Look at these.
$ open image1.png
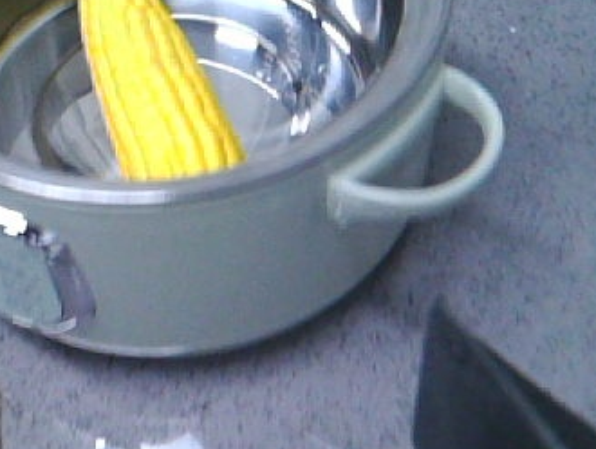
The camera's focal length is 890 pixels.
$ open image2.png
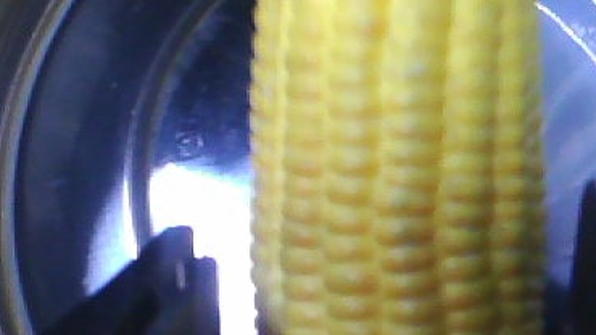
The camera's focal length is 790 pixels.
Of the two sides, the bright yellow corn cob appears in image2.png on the right.
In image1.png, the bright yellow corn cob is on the left.
